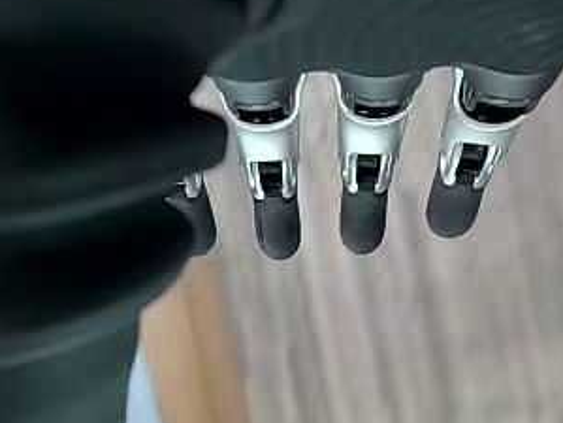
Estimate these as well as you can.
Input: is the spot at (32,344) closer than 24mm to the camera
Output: no
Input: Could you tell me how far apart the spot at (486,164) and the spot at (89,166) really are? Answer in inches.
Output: about 5in
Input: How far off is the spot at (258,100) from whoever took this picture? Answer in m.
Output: about 0.14m
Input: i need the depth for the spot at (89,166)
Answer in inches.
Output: about 2in
